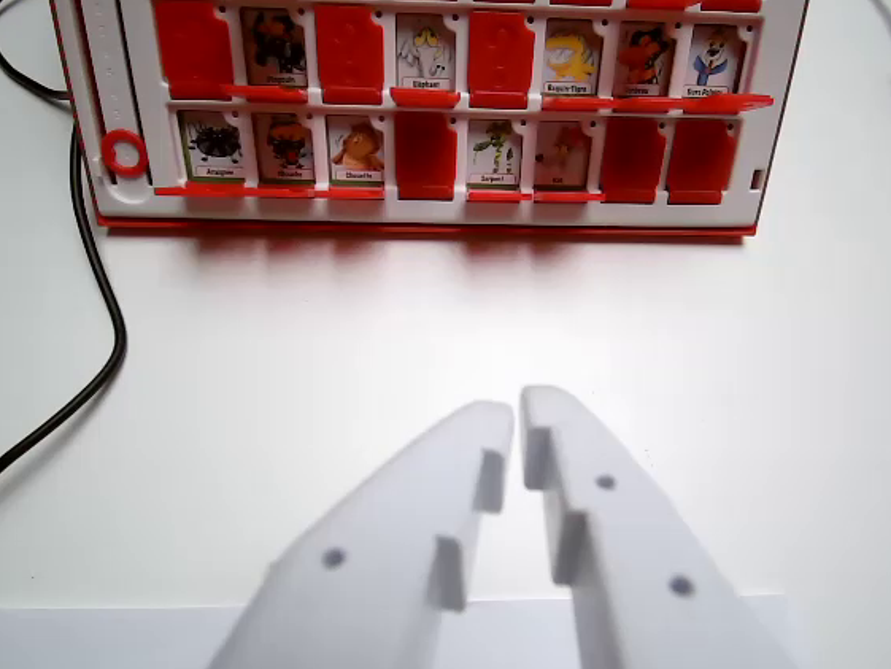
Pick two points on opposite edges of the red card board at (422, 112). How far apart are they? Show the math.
Real size ≈ 30.7 cm
Edge pixels: (73, 112), (783, 112)
Size in the image = 783 − 73 = 710 px
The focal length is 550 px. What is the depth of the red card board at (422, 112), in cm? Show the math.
Distance = focal length × real size / size in the image = 550 × 30.7 / 710 = 23.8 cm
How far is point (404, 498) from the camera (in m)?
0.074
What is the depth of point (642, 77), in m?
0.244
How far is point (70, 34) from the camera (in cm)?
21.8
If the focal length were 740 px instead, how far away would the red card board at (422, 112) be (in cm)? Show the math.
Distance = focal length × real size / size in the image = 740 × 30.7 / 710 = 32.0 cm
